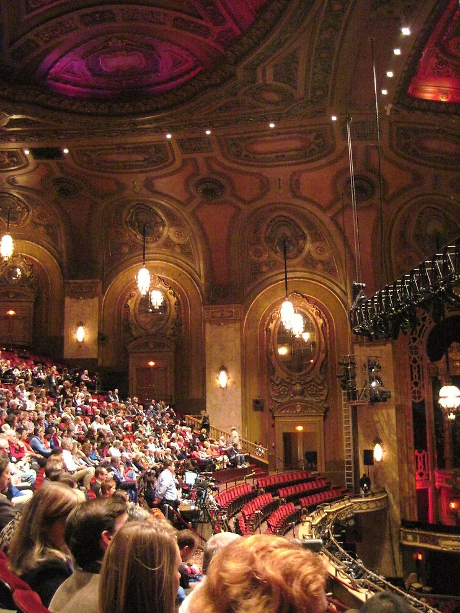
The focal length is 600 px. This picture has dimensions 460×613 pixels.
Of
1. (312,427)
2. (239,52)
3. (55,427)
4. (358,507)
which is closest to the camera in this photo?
(55,427)

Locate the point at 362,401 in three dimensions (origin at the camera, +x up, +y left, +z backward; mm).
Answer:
(-3157, -4377, -19978)

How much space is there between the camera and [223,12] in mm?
13334

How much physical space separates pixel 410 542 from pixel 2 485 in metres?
18.3

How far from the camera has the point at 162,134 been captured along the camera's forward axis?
17.2 meters

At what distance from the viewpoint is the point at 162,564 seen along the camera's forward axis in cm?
179

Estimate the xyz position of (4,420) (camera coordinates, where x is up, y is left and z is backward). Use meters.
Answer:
(-2.00, 3.95, -10.58)

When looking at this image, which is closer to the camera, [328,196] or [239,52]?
[239,52]

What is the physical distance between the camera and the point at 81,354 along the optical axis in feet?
71.9

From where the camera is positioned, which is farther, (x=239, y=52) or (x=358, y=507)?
(x=358, y=507)

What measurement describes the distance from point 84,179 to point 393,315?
41.5 ft

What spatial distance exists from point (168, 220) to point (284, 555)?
20785mm

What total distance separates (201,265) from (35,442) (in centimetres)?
1287

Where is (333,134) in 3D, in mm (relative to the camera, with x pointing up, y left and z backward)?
(4790, -2896, -16839)

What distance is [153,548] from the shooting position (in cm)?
180

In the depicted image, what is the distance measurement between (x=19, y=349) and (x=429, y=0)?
54.8 feet

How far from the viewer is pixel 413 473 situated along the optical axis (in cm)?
1998

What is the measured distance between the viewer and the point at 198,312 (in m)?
22.5

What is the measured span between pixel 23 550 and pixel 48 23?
1403 cm

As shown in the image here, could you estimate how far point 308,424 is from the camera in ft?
70.2

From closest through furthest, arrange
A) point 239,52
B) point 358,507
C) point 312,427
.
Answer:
point 239,52 → point 358,507 → point 312,427

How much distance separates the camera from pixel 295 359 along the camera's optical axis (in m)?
21.9
